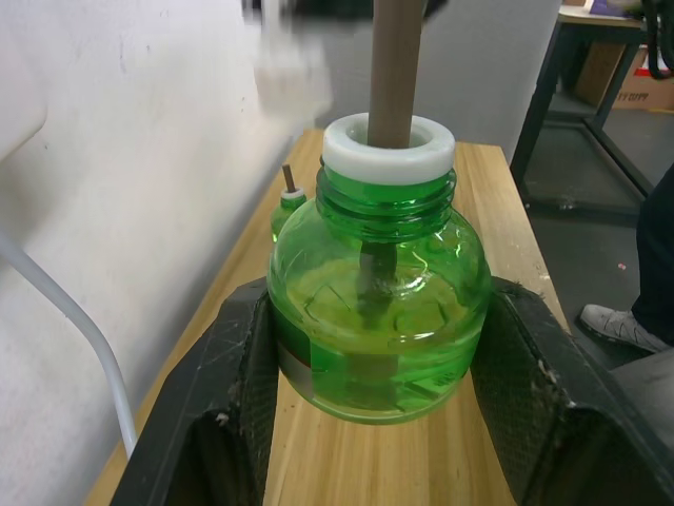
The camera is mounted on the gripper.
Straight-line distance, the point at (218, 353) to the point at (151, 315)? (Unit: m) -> I'd say 0.273 metres.
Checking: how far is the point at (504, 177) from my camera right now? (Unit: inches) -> That's 19.9 inches.
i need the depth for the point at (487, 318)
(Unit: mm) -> Around 82 millimetres.
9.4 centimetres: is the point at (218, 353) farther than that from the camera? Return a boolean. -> false
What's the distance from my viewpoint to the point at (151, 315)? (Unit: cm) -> Its depth is about 31.0 centimetres.
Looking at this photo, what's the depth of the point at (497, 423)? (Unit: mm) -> Roughly 76 millimetres from the viewpoint.
